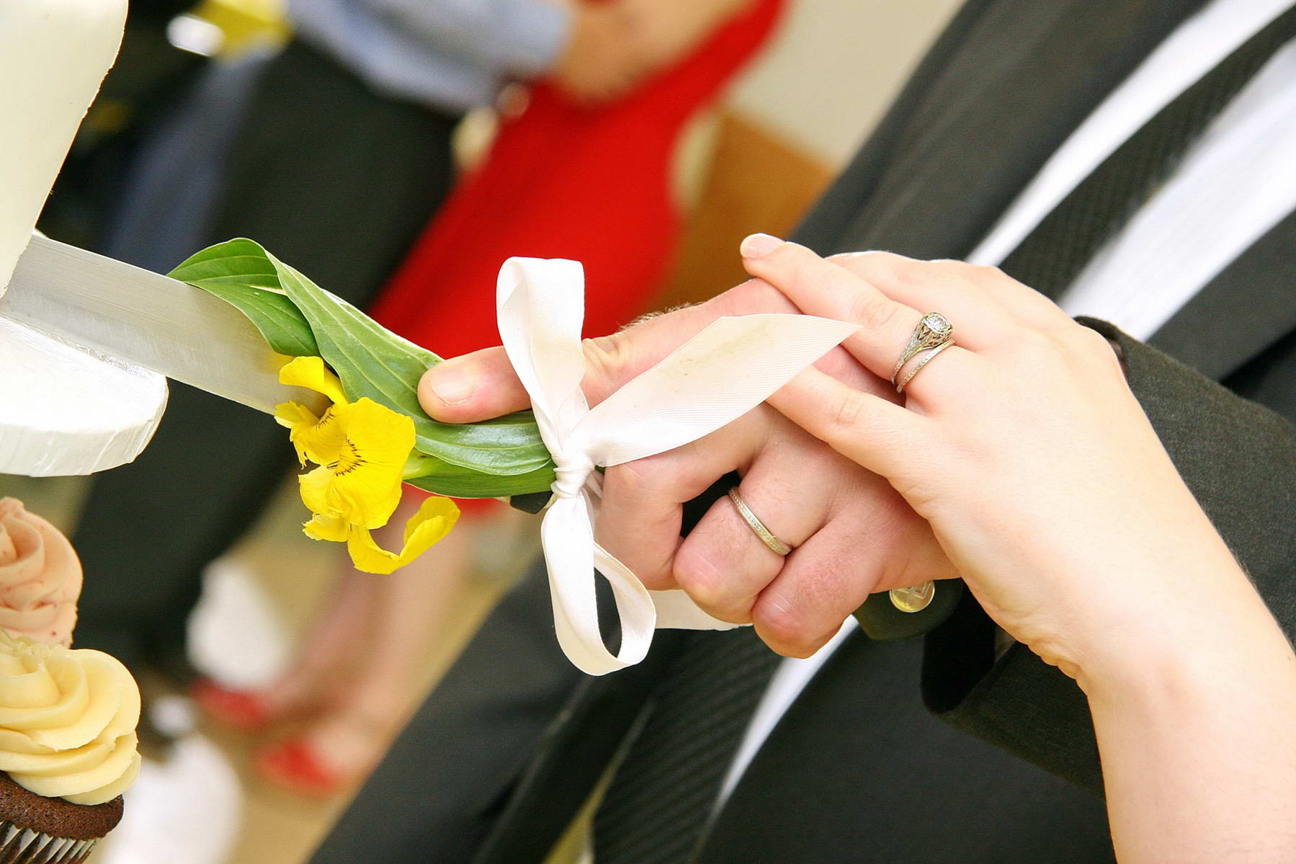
> Quick one: depth of the red high heel shoe at pixel x=298, y=769? (in meters) Return JSON.
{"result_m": 2.69}
> Estimate depth: pixel x=1157, y=694. (in meters) Return JSON.
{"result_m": 0.91}
> Between the red high heel shoe at pixel x=298, y=769 and pixel x=996, y=110, how far is it? (in meters) Return JSON.
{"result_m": 1.69}
> Let me know the depth of pixel x=996, y=110. (in meters) Return JSON.
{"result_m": 1.50}
